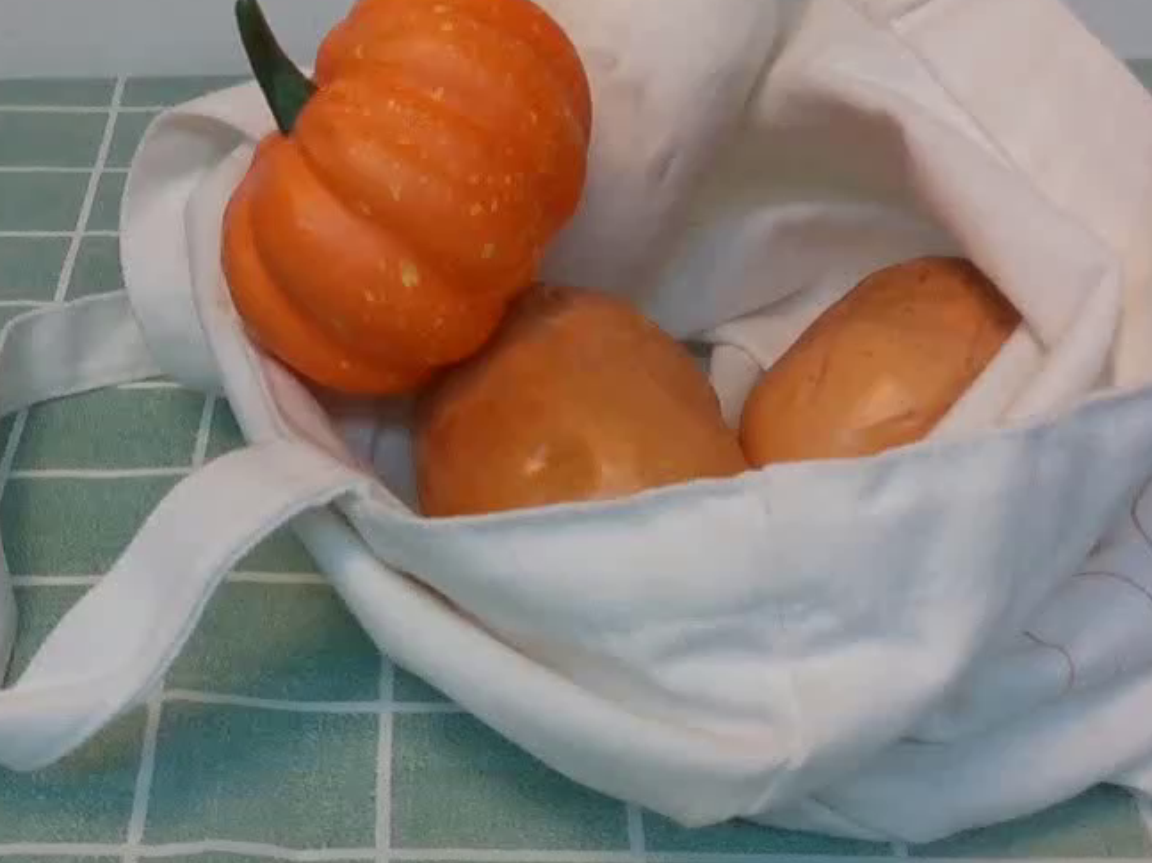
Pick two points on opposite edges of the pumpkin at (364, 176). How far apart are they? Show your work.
Actual size ≈ 6.4 cm
Edge pixels: (248, 169), (580, 191)
Size in pixels = sqrt((580 - 248)^2 + (191 - 169)^2) = 333 px
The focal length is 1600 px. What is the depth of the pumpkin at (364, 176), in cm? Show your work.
Depth = focal length * actual size / size in pixels = 1600 * 6.4 / 333 = 30.8 cm
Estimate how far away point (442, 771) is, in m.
0.313
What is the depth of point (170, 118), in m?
0.358
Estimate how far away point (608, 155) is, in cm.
33.8
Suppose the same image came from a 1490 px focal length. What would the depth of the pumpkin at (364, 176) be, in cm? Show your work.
Depth = focal length * actual size / size in pixels = 1490 * 6.4 / 333 = 28.6 cm
